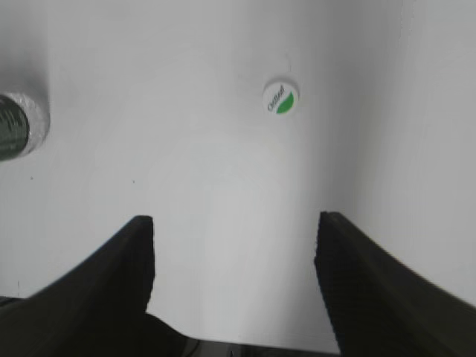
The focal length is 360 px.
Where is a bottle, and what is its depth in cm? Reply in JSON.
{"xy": [24, 117], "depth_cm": 30.9}
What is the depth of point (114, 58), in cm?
32.0
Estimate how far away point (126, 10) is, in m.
0.31
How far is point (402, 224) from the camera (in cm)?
32.4
